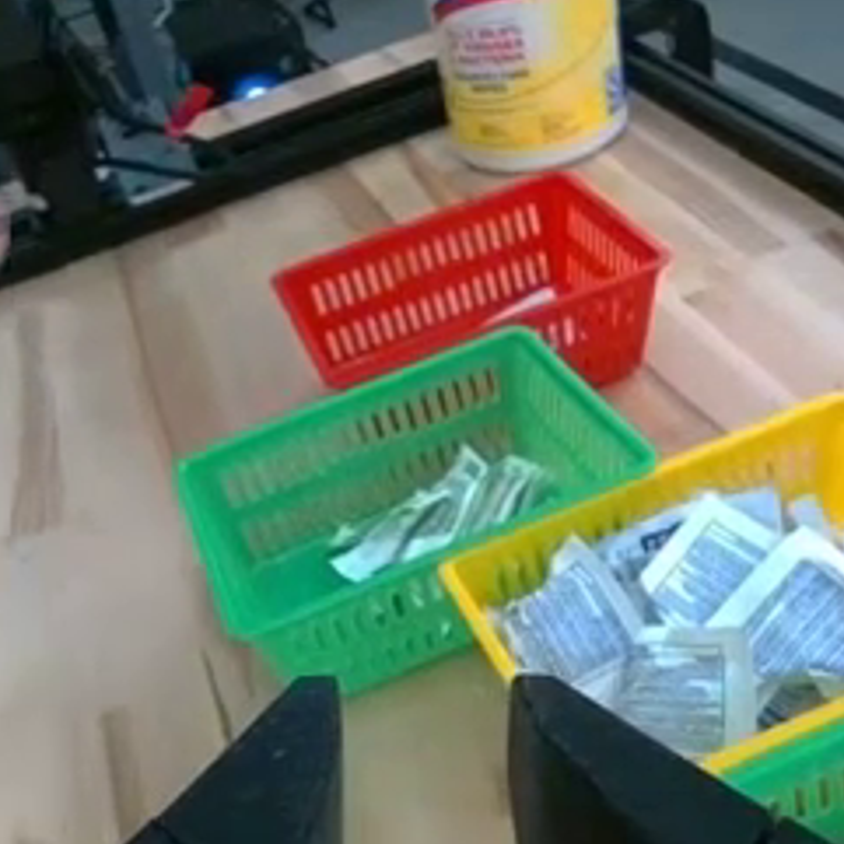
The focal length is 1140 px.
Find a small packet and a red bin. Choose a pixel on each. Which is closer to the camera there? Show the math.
Small packet: at (702, 569), depth ≈ 32.0 cm
Red bin: at (530, 257), depth ≈ 54.7 cm
Depths: 32.0 < 54.7
Closer to the camera: small packet
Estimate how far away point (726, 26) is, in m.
2.73
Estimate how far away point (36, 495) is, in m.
0.54
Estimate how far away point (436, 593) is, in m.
0.37
